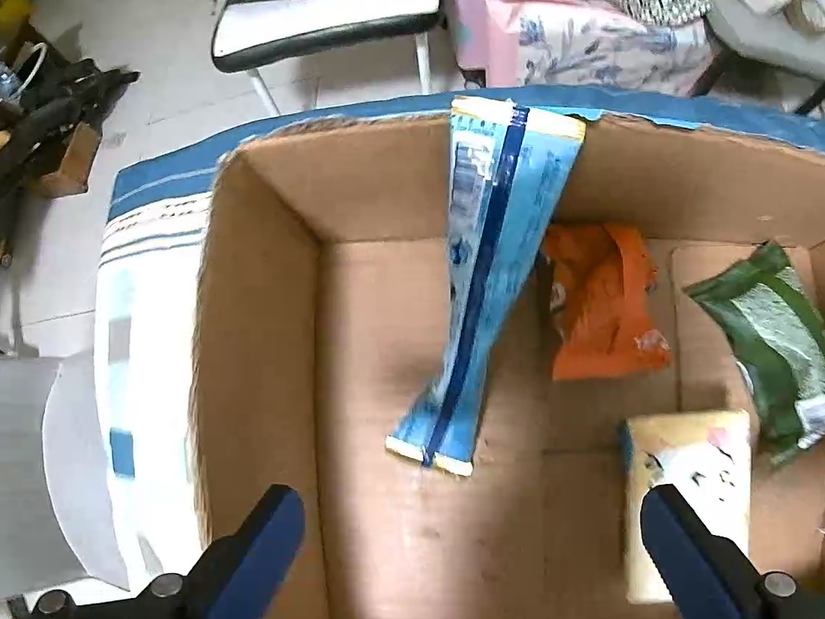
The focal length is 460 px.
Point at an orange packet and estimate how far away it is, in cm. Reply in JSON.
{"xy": [606, 307], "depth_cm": 19.0}
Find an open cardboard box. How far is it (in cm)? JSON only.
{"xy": [257, 330], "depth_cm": 17.2}
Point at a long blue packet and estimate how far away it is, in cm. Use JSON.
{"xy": [490, 270], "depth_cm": 15.6}
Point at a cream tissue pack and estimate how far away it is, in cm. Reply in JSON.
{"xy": [692, 480], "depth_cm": 19.0}
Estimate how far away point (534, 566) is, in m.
0.228
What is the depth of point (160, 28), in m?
1.073
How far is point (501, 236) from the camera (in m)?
0.150
